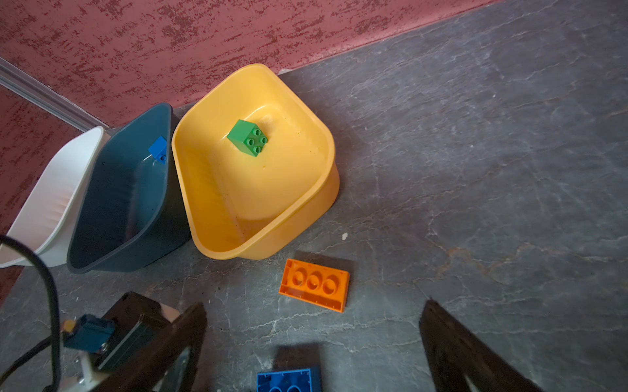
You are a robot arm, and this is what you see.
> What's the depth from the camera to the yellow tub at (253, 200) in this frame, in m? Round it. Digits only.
0.29
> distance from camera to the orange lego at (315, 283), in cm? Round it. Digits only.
21
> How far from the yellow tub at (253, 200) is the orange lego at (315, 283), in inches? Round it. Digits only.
5
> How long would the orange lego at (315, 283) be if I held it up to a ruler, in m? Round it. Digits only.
0.07
